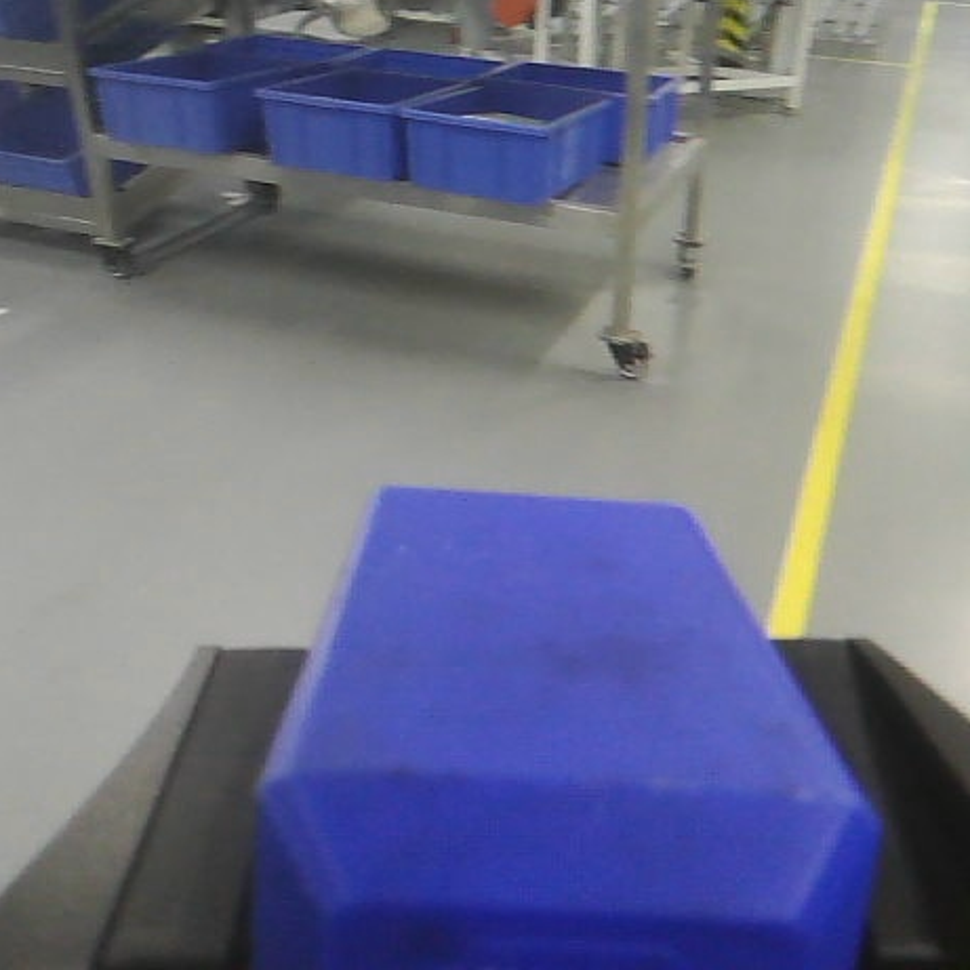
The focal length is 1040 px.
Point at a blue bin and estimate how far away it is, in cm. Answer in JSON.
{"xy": [489, 139], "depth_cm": 221.5}
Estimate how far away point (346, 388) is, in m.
2.27
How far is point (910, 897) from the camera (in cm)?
8.3
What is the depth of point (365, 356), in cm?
241.5
